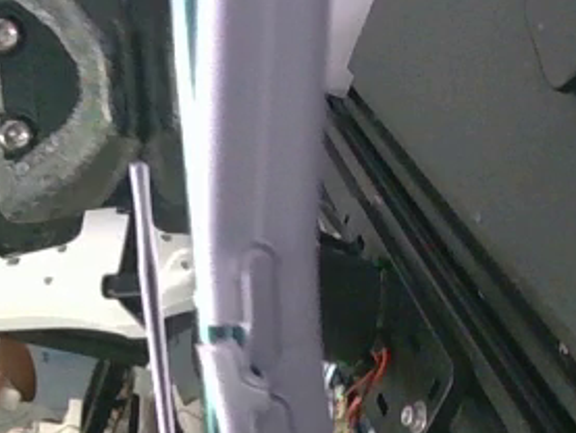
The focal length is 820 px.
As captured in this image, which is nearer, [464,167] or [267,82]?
[267,82]

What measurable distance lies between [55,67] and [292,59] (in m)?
0.114

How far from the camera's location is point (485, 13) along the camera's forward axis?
1.515 ft

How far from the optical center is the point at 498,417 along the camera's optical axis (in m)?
0.349

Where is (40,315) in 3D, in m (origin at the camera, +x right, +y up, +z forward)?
(-0.131, -0.052, 0.428)

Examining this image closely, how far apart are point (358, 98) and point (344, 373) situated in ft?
0.810

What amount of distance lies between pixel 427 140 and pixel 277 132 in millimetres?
432

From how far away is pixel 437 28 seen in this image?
515 mm

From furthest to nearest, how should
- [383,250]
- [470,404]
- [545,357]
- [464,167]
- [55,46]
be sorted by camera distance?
1. [383,250]
2. [464,167]
3. [470,404]
4. [545,357]
5. [55,46]

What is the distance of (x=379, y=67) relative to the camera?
1.948 feet

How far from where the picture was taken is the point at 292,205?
0.233 feet

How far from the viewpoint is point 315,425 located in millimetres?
76

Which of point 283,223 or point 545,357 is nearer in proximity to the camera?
point 283,223

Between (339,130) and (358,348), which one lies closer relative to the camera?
(358,348)

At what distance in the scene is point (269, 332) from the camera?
0.073 meters

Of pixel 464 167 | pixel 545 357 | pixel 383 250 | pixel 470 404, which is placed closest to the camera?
pixel 545 357

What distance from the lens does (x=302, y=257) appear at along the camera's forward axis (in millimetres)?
73

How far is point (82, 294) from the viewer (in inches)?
16.28

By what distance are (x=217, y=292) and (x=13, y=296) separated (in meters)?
0.380

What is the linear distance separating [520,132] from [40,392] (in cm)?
131.2

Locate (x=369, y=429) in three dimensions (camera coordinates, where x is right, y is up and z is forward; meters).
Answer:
(0.045, -0.117, 0.450)

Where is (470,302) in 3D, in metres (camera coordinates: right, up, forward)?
(0.090, -0.042, 0.401)

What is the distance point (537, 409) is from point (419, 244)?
145 mm
